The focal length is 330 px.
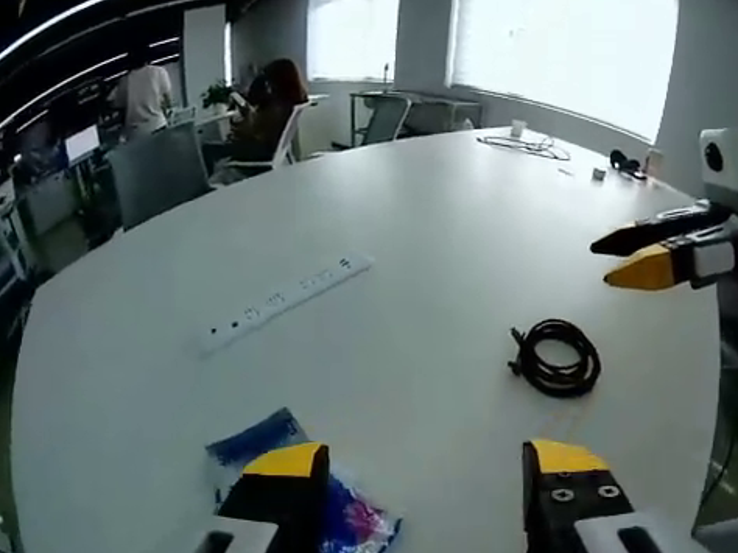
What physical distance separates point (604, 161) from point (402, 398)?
1597 millimetres

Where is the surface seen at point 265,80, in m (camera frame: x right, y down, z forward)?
(-0.677, -1.188, 1.682)

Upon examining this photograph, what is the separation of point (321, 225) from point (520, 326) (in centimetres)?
41.4

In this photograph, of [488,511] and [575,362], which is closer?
[488,511]

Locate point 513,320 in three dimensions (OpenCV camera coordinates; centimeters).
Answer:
(19.1, 5.7, 40.6)

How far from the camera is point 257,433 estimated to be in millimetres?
270

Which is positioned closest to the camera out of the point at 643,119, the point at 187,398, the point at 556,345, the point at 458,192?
the point at 187,398

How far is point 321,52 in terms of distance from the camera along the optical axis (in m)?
3.543

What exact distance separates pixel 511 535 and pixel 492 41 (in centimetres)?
283.3

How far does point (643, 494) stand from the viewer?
0.184 metres

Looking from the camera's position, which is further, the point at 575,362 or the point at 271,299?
the point at 271,299

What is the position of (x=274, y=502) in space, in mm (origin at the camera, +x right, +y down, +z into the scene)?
(-27, 56, 67)

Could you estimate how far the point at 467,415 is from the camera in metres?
0.299

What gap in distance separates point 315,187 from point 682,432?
878 mm

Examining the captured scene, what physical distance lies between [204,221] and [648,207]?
4.314ft

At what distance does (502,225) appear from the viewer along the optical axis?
62.5 cm

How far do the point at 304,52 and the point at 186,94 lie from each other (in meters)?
2.163

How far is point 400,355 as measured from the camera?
0.369 m

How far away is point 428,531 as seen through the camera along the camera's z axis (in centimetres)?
20.8

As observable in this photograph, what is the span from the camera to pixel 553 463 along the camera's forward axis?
0.080m

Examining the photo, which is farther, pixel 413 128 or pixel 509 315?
pixel 413 128

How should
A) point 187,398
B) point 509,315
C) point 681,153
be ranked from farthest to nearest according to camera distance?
point 681,153 > point 509,315 > point 187,398

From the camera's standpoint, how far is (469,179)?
0.842m
